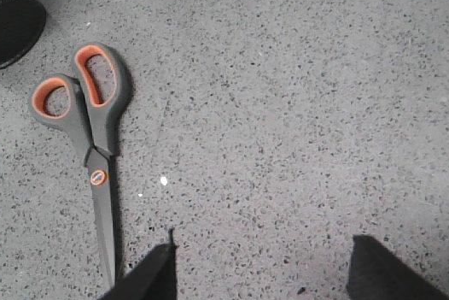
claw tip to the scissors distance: 23.5 cm
